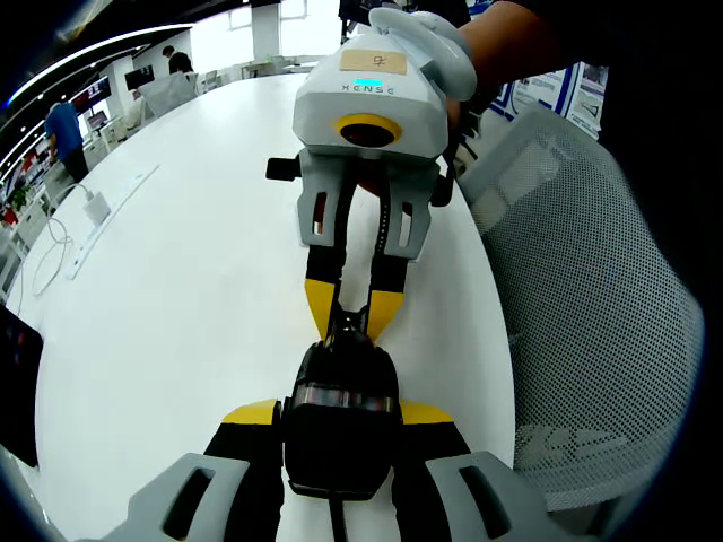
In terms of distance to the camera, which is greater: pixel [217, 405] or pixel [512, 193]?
pixel [512, 193]
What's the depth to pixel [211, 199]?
10.7 inches
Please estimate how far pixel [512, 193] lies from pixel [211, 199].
16.5 inches
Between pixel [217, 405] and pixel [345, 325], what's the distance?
4.7 inches
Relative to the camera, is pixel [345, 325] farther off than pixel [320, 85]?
yes
